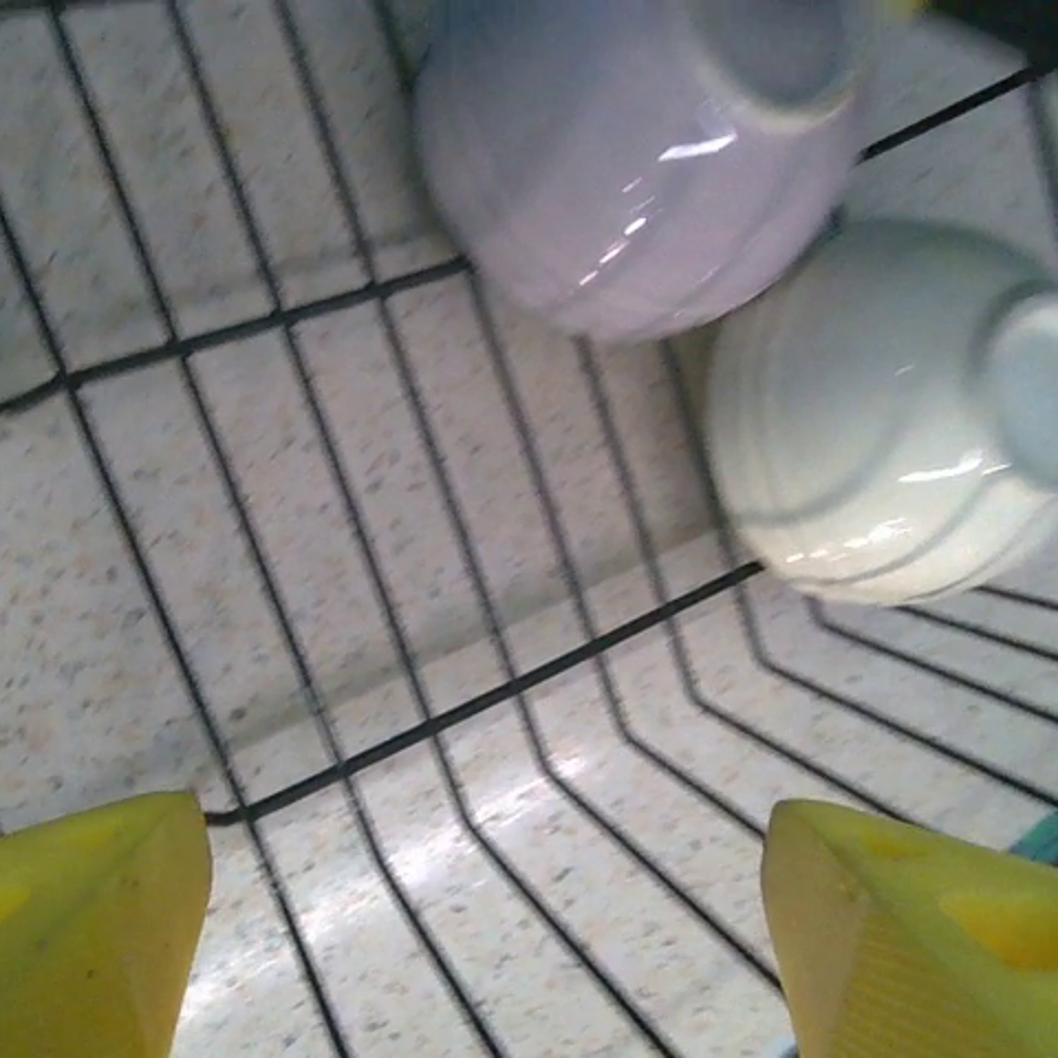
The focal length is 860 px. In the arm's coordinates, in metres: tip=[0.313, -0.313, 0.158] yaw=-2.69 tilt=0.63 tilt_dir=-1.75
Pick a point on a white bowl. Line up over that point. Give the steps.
White bowl: at (915, 413)
Spot straight below the gripper: (271, 667)
Error right in the image ≈ 0.143 m
Error up in the image ≈ 0.065 m
Image right, in the arm's axes = (cos(yaw), sin(yaw)) = (cos(-2.69), sin(-2.69)) = (-0.900, -0.436)
Image up, in the arm's axes = (-sin(yaw), cos(yaw)) = (0.436, -0.900)
Move = error right × image right + error up × image up = 0.143 × (-0.900, -0.436) + 0.065 × (0.436, -0.900) = (-0.100, -0.121) m
New position = tip + move = (0.313, -0.313) + (-0.100, -0.121) = (0.213, -0.434) m
Distance to move = √((-0.100)² + (-0.121)²) = 0.157 m
Lined up already (within 0.02 m)? 0.157 ≥ 0.02, so no
